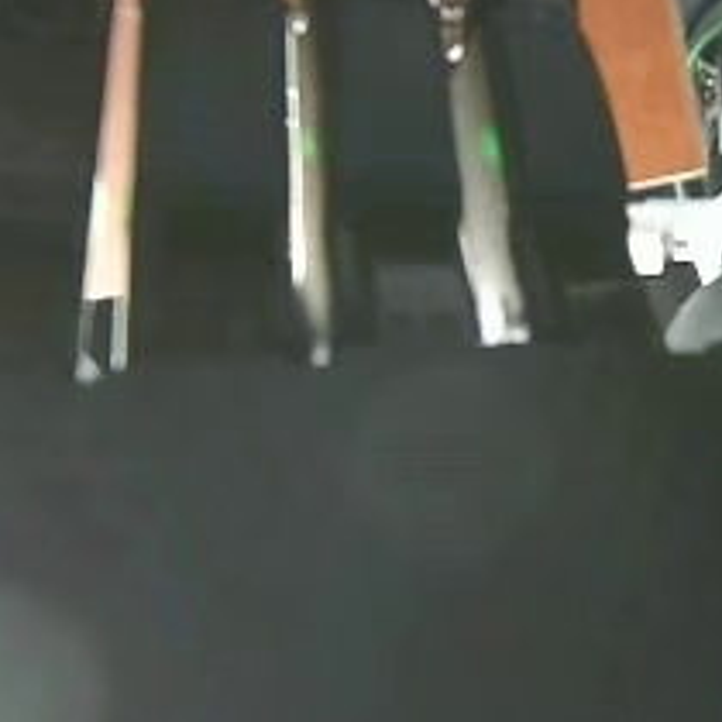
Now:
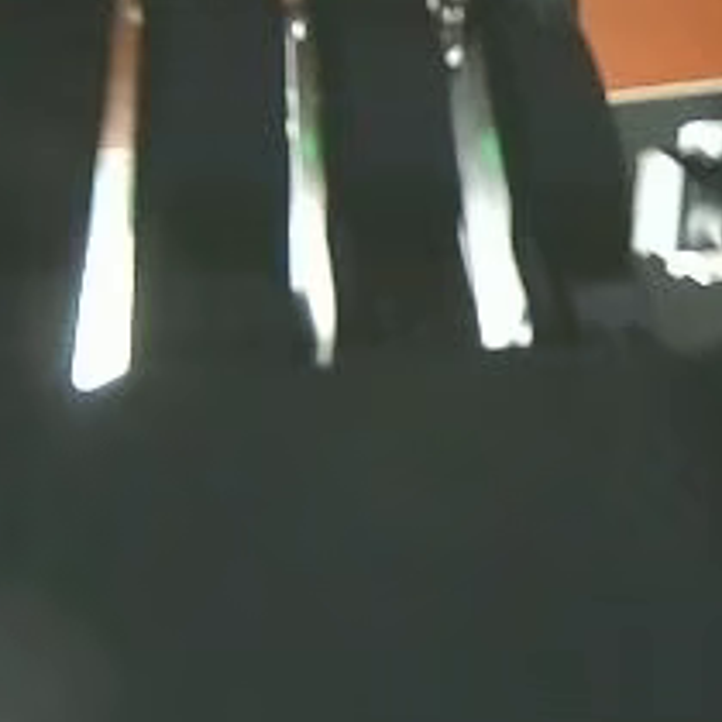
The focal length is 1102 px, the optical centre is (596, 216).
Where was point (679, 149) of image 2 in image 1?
hidden
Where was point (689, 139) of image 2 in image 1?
hidden
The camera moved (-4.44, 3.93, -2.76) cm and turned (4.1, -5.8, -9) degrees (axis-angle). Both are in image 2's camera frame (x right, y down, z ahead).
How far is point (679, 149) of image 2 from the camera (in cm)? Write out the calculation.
Match in image 1: hidden, so can't triangulate
Depth ≈ 36.0 cm
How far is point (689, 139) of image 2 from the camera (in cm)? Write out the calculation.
Match in image 1: hidden, so can't triangulate
Depth ≈ 36.1 cm
